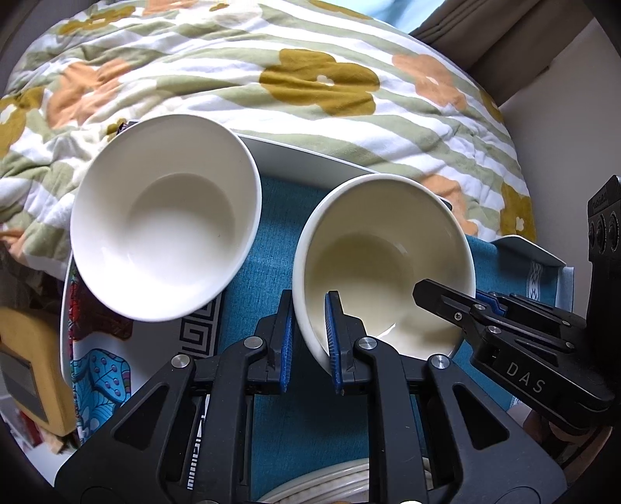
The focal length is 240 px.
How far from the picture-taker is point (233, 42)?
0.438 meters

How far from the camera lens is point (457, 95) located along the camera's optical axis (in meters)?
0.596

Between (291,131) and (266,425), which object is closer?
(266,425)

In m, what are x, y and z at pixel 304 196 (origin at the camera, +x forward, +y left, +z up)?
(0.175, 0.005, 0.031)

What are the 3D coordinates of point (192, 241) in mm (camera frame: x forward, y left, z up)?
(141, 77, -2)

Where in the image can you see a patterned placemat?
(97,372)

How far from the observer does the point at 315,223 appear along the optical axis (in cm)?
11.1

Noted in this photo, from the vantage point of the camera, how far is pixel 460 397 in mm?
52

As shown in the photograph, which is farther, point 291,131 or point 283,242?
point 291,131

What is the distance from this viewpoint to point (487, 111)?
0.646m

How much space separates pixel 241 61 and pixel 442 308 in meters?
0.583

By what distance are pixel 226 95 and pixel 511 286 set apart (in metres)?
0.568

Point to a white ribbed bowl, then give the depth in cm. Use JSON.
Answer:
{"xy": [163, 216], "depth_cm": 13.8}

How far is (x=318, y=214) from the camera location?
0.369 feet

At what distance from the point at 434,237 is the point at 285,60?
52.6 cm

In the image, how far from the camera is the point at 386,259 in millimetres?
155

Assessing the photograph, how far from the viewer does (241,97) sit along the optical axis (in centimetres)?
39.2

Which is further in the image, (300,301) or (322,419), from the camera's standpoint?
(322,419)

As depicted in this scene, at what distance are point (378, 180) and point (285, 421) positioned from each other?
17.5cm
